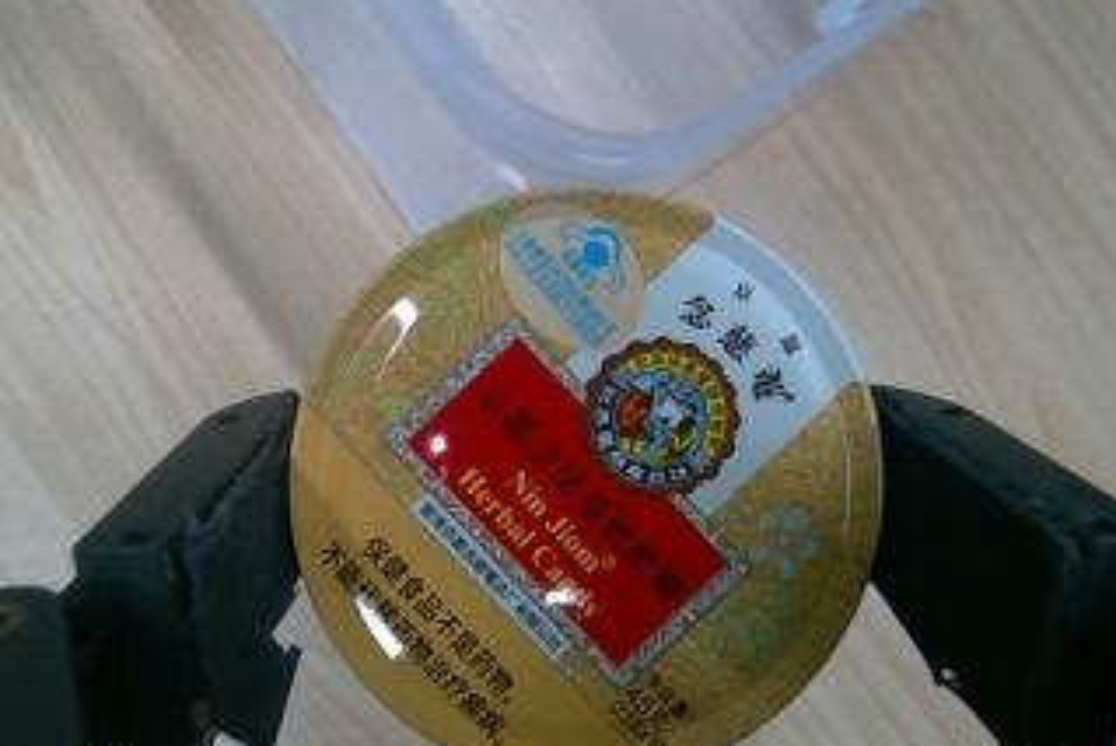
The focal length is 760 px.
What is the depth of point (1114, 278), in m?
0.282
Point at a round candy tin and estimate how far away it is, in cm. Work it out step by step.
Position in the image: (585, 450)
Edges: (292, 486), (876, 486)
Span in the image = 876 - 292 = 584 px
Real span ≈ 6.4 cm
Depth = focal length * real span / span in the image = 760 * 6.4 / 584 = 8.3 cm
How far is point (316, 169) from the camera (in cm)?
22.6
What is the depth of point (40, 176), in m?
0.209
